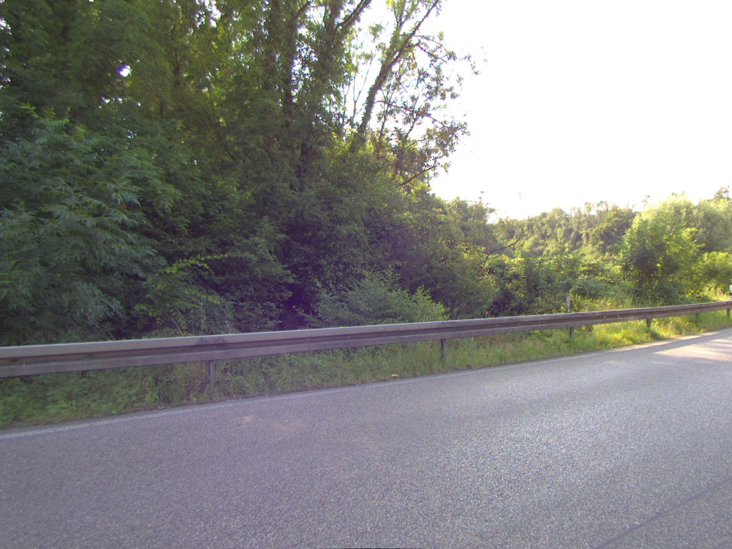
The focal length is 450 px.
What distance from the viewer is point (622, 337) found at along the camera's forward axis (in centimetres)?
1093

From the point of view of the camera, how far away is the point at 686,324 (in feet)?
46.3

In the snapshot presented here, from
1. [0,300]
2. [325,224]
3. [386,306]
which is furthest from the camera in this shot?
[325,224]

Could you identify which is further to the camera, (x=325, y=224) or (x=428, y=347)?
(x=325, y=224)

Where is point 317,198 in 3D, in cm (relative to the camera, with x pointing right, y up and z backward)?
(-152, 230, -1420)

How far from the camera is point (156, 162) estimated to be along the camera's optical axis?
949 centimetres

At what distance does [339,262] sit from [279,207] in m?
3.42

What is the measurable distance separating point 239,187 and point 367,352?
7919 mm

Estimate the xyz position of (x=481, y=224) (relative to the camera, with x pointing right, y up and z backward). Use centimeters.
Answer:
(681, 281, -2640)

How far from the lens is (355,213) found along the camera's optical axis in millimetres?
15564

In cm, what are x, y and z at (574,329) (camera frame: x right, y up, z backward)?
(548, -138, -1168)

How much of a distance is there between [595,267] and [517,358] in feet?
72.6

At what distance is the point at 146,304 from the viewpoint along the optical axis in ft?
25.2

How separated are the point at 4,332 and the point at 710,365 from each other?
1056 centimetres

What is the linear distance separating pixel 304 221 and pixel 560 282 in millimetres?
11727

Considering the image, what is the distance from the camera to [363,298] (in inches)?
502

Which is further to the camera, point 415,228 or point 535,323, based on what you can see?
point 415,228

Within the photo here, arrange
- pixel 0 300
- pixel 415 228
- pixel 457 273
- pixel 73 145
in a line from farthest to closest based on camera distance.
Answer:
pixel 457 273
pixel 415 228
pixel 73 145
pixel 0 300

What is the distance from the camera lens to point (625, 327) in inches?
465

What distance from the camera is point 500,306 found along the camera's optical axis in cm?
2245

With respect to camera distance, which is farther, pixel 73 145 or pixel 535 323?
pixel 535 323

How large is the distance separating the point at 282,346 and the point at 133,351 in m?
1.83

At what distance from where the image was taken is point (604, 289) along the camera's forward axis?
689 inches
